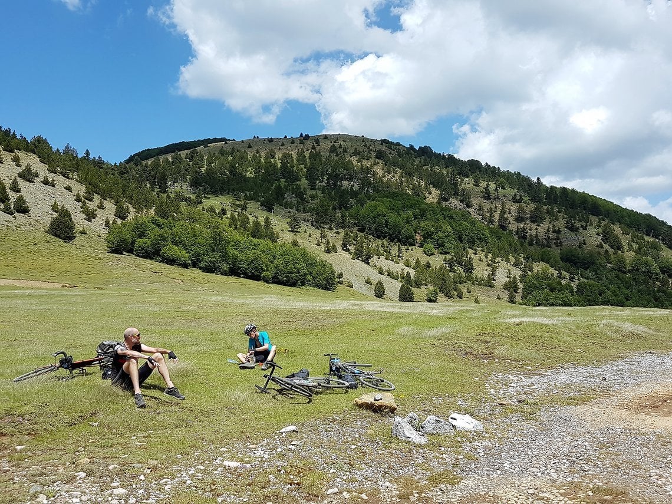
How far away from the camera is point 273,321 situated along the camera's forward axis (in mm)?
35625

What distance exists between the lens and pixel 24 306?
37.0 meters

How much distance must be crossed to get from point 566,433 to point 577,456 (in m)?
1.92

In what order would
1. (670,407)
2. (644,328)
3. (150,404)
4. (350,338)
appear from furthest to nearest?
(644,328), (350,338), (670,407), (150,404)

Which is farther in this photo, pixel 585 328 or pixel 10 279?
pixel 10 279

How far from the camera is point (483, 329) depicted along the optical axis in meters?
29.6

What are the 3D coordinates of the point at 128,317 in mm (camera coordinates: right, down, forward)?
(-17734, 5584, 34656)

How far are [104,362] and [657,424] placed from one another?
57.6 ft

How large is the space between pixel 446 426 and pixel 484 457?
1.54 m

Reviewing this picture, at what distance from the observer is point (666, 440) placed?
34.9 ft

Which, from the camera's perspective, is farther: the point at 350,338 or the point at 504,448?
the point at 350,338

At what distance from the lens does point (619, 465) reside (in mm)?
9023

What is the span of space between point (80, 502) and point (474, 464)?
775 cm

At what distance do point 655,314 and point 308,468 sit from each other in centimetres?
5314

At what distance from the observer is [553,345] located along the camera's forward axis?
85.9 ft

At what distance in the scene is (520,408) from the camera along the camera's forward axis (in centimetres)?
1386

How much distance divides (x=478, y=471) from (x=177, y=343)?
62.9 feet

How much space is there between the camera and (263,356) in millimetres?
18078

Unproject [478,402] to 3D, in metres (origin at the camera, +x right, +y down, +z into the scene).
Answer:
(5.09, 5.38, 14.52)

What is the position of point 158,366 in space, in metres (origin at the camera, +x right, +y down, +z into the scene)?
(-5.68, 3.67, 12.98)

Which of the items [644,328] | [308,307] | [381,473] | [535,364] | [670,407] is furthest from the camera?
[308,307]

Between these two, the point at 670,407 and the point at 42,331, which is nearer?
the point at 670,407

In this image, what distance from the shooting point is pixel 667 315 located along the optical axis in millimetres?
44969
